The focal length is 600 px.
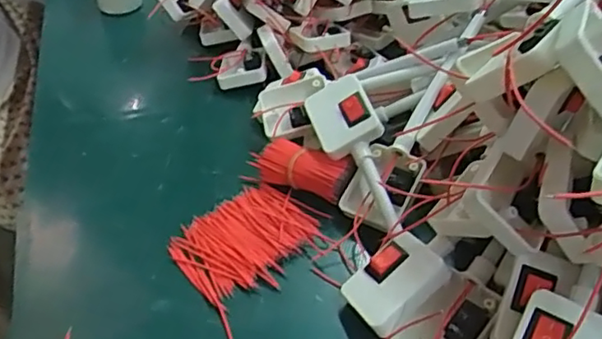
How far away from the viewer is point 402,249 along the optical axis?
30.1 centimetres

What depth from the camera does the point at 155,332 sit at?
0.986 ft

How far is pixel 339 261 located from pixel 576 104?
0.153 m

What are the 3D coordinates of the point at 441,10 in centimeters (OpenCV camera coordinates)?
(9.3, -10.6, 40.2)

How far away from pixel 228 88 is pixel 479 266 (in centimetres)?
25.5

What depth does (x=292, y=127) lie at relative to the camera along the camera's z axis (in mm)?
394

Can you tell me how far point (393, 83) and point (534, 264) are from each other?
0.169 m

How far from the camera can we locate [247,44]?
0.496 meters

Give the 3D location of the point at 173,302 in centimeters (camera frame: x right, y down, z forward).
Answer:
(-6.6, 6.9, 31.3)

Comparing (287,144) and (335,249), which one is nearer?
(335,249)

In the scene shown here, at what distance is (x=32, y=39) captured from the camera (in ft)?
2.914

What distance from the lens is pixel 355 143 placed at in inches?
13.86

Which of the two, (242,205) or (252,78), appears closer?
(242,205)

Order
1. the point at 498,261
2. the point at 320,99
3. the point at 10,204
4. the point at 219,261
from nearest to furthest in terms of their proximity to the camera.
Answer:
the point at 498,261 < the point at 219,261 < the point at 320,99 < the point at 10,204

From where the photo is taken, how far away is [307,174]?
363 millimetres

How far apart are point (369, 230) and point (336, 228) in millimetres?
20

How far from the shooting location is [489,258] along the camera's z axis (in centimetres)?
28.8

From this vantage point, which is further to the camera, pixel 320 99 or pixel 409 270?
pixel 320 99

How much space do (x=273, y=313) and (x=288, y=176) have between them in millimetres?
93

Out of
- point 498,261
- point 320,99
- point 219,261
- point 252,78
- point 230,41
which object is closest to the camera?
point 498,261

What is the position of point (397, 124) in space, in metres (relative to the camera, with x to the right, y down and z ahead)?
(0.064, -0.030, 0.399)

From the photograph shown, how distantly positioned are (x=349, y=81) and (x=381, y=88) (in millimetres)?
31

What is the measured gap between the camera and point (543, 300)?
23.8cm
